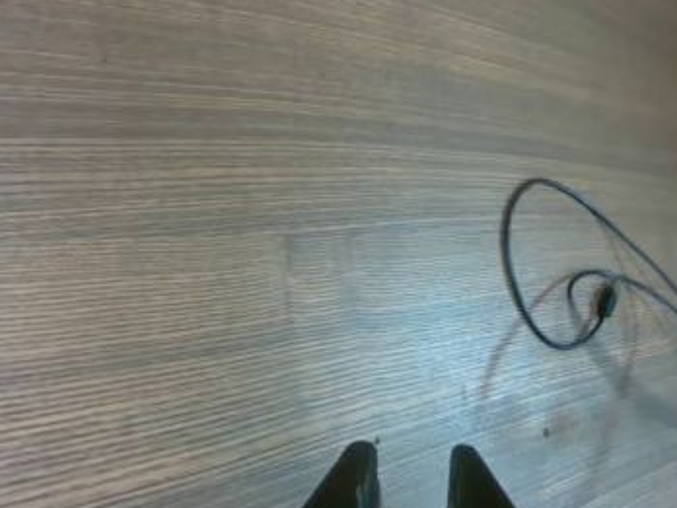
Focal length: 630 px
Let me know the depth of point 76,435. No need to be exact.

241 millimetres

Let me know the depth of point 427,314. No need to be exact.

345 millimetres

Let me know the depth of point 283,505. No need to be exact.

279 millimetres

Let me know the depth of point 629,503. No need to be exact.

417 millimetres

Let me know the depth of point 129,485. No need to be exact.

247 millimetres

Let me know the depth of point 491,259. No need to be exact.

383 millimetres

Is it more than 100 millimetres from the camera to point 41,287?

yes

